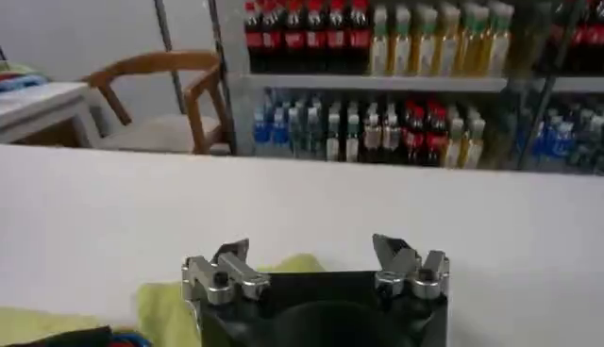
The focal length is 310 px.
**Depth check: is the surface at column 143, row 321 in front of the surface at column 500, row 181 from the camera's point of view?**
Yes

**How far away does the surface at column 142, row 57 sit from the point where this was shot?**
Approximately 143 centimetres

**Tell me: the shirt seen at column 165, row 303 or the surface at column 13, row 187, which is nearer the camera?**
The shirt seen at column 165, row 303

**Which of the surface at column 530, row 74 and the surface at column 127, row 118 is the camera farther from?**
The surface at column 127, row 118

**How much is the distance from the surface at column 500, row 181 to the surface at column 143, row 321?**
Approximately 39 centimetres

**need distance the shirt seen at column 165, row 303 to the surface at column 13, row 187**
Approximately 34 centimetres

**How far is the surface at column 434, row 163 from me, looking through this camera?**
Approximately 114 centimetres

